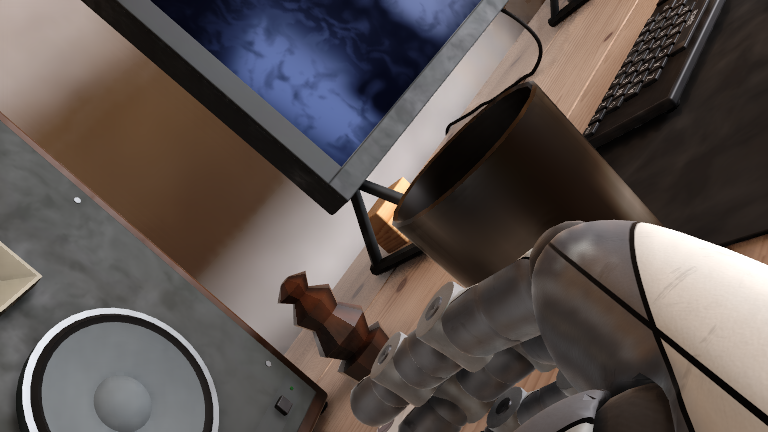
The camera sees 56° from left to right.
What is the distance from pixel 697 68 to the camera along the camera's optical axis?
2.008 feet

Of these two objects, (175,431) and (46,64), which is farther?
(46,64)

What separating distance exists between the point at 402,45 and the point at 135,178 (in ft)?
1.55

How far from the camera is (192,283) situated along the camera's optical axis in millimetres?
699

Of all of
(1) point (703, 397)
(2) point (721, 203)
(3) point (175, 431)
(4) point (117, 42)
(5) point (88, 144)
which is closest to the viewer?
(1) point (703, 397)

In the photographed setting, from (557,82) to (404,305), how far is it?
0.40m

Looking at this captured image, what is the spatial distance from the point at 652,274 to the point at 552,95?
2.884 feet

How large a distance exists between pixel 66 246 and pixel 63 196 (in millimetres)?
53

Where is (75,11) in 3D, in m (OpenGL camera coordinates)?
(-0.485, 0.322, -1.139)

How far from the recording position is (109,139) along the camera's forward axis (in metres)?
1.10

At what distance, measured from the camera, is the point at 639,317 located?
93 millimetres

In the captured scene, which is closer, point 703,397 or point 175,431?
point 703,397

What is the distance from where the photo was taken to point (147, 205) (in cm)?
109.9

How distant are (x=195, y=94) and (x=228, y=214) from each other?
38.2 cm

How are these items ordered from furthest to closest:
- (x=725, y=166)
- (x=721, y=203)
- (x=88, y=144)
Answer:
(x=88, y=144) → (x=725, y=166) → (x=721, y=203)

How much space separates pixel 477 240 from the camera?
10.33 inches

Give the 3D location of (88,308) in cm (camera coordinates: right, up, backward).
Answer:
(-24.3, -7.6, -59.7)

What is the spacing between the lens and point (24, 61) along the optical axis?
3.529ft

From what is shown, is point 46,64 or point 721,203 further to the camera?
point 46,64

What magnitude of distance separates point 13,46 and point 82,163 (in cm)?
20.3

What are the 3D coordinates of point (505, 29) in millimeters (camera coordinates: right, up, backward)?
(273, 419, -1625)

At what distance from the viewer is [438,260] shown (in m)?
0.28

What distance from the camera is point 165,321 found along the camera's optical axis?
641mm
